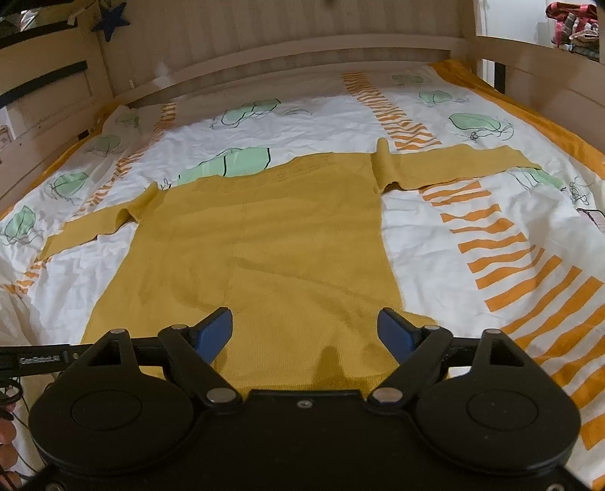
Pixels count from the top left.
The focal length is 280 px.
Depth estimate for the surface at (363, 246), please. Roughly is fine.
about 0.29 meters
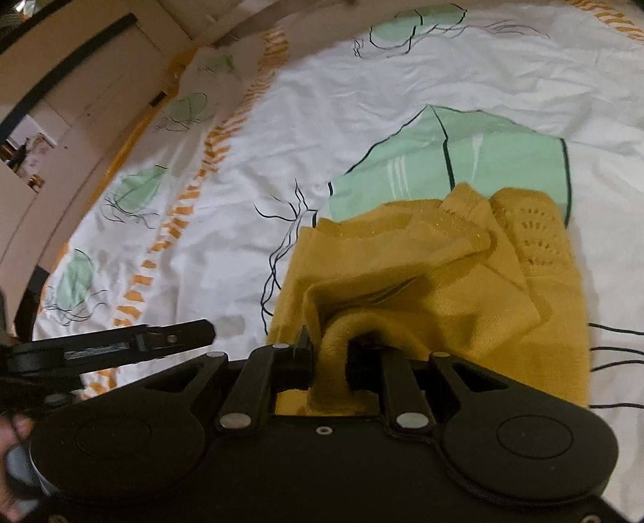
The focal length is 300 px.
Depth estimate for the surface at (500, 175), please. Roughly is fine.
about 0.20 meters
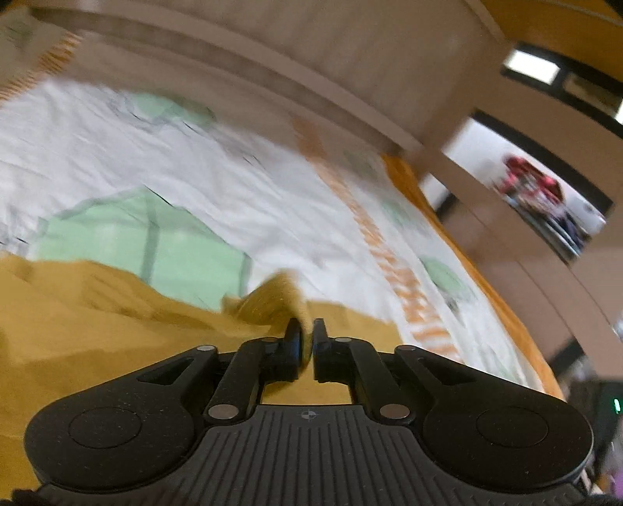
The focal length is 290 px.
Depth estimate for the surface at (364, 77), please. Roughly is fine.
about 0.95 meters
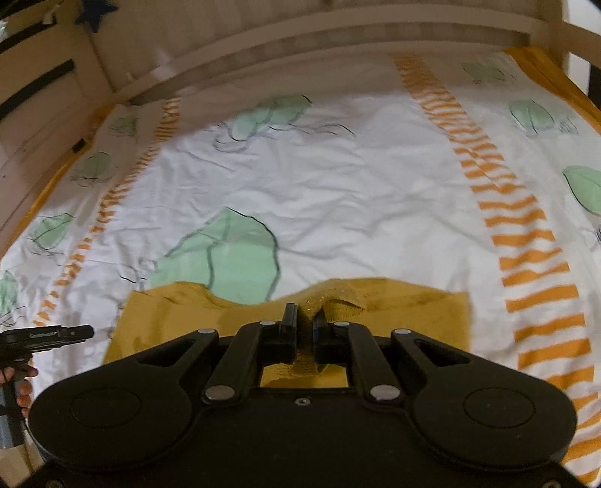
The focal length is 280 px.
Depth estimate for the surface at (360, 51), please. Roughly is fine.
about 0.73 meters
